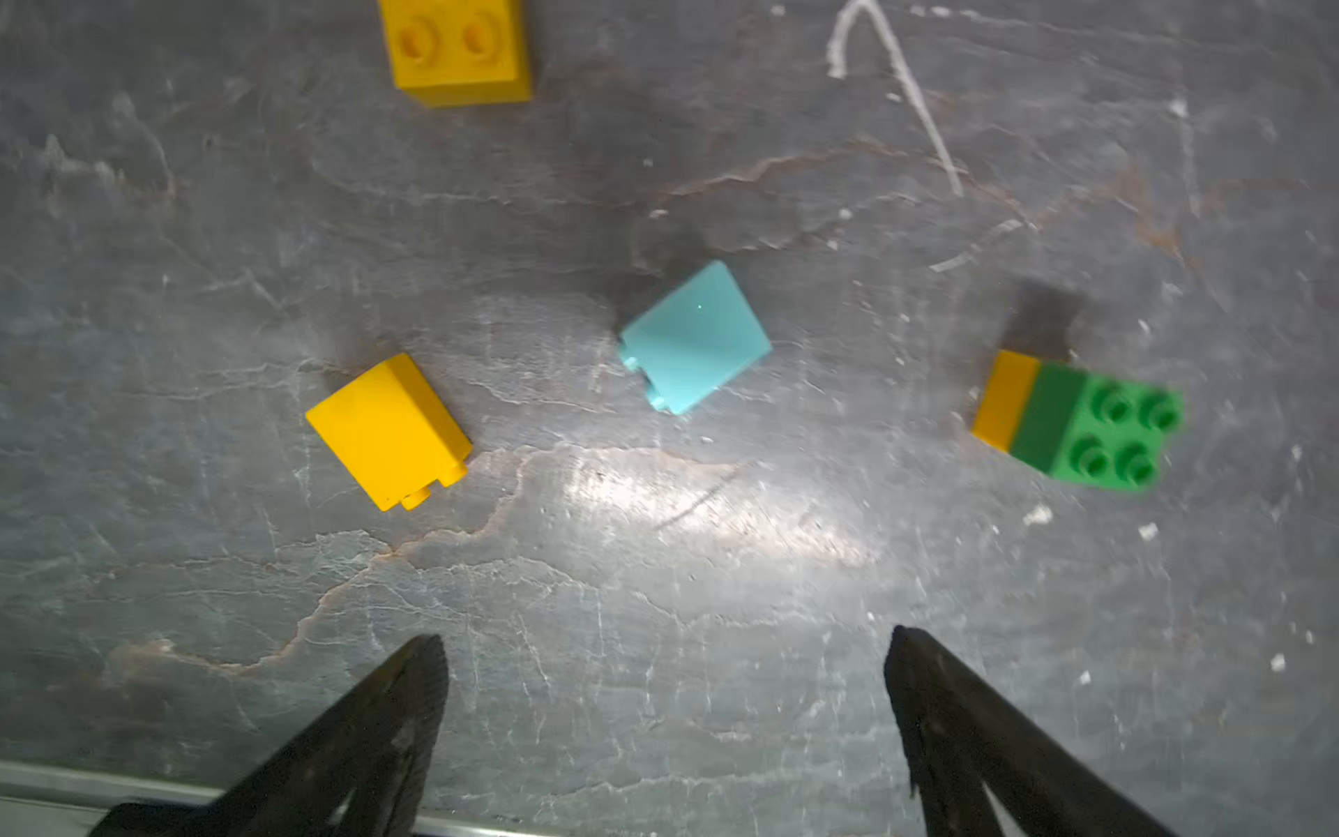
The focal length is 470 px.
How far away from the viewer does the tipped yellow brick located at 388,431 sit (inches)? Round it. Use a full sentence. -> The camera is separated from the tipped yellow brick located at 388,431 by 6 inches.
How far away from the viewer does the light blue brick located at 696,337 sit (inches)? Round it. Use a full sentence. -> The camera is separated from the light blue brick located at 696,337 by 6 inches.
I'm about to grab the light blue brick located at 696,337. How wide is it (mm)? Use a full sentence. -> The estimated width of the light blue brick located at 696,337 is 39 millimeters.
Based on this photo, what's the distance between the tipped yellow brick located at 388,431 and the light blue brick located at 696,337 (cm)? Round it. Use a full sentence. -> distance from the tipped yellow brick located at 388,431 to the light blue brick located at 696,337 is roughly 10 centimeters
